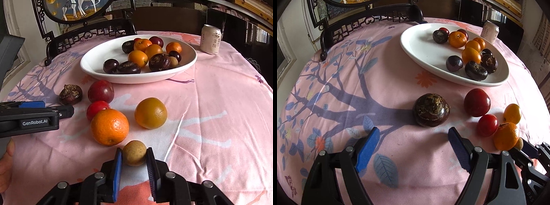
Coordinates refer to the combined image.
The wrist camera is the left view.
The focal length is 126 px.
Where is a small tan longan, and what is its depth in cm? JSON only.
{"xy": [134, 153], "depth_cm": 10.9}
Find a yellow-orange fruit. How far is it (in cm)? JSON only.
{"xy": [150, 113], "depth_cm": 13.2}
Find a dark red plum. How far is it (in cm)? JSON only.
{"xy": [100, 91], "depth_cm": 16.1}
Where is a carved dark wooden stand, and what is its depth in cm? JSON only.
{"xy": [88, 33], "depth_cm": 39.8}
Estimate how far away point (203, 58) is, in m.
0.26
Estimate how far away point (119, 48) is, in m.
0.31
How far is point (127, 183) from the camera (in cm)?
11.2
